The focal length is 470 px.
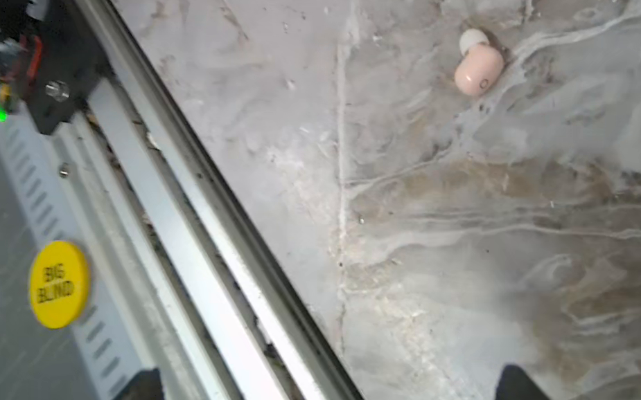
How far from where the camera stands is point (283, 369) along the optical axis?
24.9 centimetres

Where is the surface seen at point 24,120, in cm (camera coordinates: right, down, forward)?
(-21.6, -5.6, 34.0)

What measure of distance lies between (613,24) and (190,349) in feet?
0.826

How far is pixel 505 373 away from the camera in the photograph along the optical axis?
99 millimetres

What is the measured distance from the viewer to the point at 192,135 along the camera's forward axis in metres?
0.280

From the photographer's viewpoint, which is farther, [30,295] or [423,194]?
[30,295]

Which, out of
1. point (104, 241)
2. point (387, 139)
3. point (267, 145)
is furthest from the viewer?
point (104, 241)

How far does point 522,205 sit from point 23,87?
332mm

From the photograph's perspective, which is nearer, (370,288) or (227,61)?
(370,288)

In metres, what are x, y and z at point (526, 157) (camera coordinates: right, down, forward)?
(0.087, -0.018, 0.193)

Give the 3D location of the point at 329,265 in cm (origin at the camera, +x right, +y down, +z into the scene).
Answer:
(0.5, 2.8, 23.4)

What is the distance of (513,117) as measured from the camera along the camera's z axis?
196mm

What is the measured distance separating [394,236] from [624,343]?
0.095m

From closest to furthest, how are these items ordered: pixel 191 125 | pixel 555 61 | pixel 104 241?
pixel 555 61 < pixel 191 125 < pixel 104 241

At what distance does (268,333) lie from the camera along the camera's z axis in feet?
0.809

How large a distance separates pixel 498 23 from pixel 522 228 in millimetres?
84

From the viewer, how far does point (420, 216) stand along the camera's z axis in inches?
8.41

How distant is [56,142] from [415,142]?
25.1 centimetres

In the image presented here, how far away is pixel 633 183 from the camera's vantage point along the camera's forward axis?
177mm

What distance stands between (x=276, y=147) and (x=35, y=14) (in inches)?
8.46

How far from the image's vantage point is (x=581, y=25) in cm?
18.3

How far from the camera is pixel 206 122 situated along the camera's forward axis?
0.885 ft

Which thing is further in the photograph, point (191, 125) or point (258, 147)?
point (191, 125)
